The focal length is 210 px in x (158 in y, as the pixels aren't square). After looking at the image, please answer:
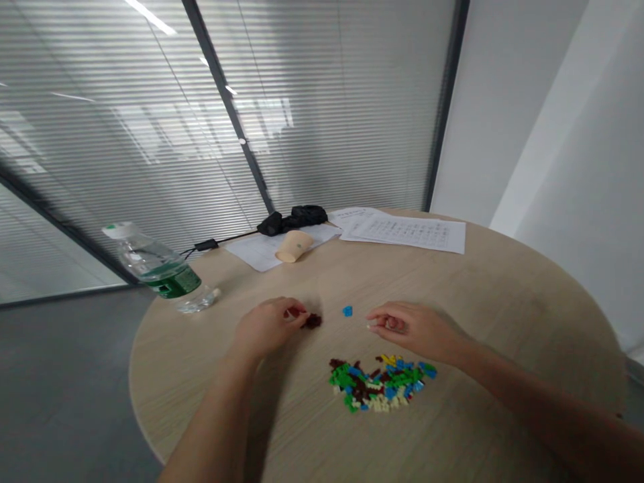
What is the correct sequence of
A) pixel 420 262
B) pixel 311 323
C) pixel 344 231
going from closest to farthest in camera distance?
pixel 311 323, pixel 420 262, pixel 344 231

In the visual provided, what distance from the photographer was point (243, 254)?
0.60 m

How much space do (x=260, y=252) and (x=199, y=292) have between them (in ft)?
0.60

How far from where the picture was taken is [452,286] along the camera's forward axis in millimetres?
391

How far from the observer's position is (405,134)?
4.170 ft

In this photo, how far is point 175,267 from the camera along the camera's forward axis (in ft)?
1.23

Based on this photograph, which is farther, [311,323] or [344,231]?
[344,231]

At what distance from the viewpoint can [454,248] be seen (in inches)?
19.87

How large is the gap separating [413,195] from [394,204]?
0.492ft

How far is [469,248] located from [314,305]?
1.353 ft

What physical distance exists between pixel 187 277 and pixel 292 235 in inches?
9.46

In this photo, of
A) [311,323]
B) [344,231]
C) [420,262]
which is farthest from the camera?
[344,231]

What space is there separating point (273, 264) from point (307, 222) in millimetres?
234

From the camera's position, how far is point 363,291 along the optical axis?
0.41 meters

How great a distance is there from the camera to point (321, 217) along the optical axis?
2.327 feet

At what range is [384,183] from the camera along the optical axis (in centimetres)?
151.9

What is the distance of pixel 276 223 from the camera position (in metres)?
0.67

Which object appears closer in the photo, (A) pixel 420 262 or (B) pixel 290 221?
(A) pixel 420 262

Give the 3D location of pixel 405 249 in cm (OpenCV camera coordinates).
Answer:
(21.4, 2.8, 52.9)

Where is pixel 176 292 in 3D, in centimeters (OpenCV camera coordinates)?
(-23.0, 11.0, 37.4)

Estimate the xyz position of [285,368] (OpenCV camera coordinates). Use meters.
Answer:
(-0.048, 0.227, 0.296)

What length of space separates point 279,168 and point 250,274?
2062 mm
